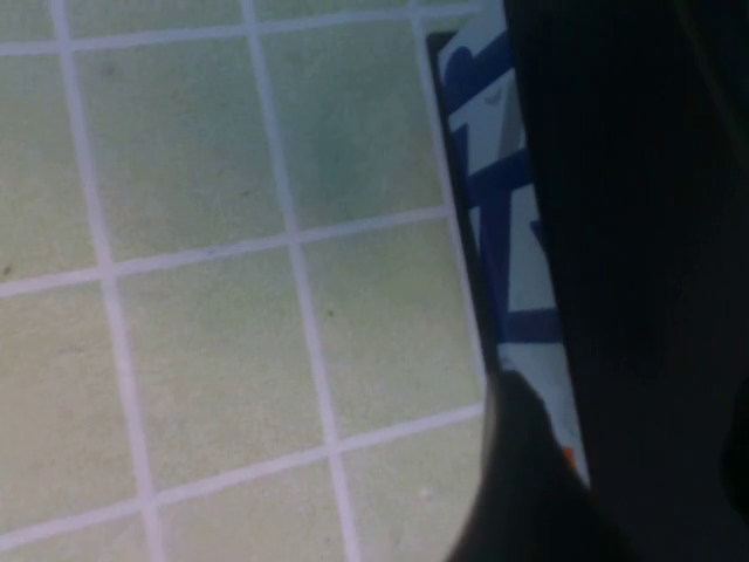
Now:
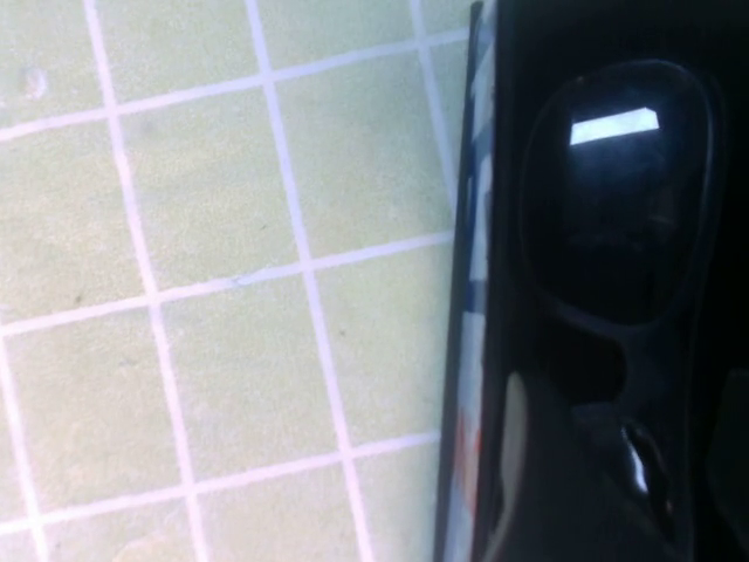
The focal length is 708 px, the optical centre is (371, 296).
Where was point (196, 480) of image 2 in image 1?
[156, 490]
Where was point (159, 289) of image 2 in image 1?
[115, 260]
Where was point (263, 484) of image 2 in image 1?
[240, 487]
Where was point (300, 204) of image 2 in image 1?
[286, 170]
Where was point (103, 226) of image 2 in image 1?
[47, 180]
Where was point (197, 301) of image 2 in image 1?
[164, 274]
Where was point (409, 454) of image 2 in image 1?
[401, 447]
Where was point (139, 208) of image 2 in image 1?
[95, 162]
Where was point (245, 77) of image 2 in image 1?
[225, 25]
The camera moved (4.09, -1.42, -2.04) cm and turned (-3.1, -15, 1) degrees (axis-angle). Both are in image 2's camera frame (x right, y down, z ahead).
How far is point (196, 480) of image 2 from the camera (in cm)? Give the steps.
Match in image 1: (156, 490)
Lens distortion: small
Without the rotation = (156, 490) rotated by (3.1, 15, -1) degrees = (352, 444)
Disparity in x = 352 - 196 = 156 px
Pixels from centre = 352 - 371 = -19 px
Depth = (focal length * move right - pixels from centre * move ahead) / disparity = (708 * 4.09 - (-19) * (-2.04)) / 156 = (2895.72 - 38.76) / 156 = 2856.96 / 156 = 18.3 cm
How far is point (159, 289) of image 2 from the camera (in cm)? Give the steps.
Match in image 1: (115, 260)
Lens distortion: small
Without the rotation = (115, 260) rotated by (3.1, 15, -1) degrees = (309, 227)
Disparity in x = 309 - 159 = 150 px
Pixels from centre = 309 - 371 = -62 px
Depth = (focal length * move right - pixels from centre * move ahead) / disparity = (708 * 4.09 - (-62) * (-2.04)) / 150 = (2895.72 - 126.48) / 150 = 2769.24 / 150 = 18.5 cm
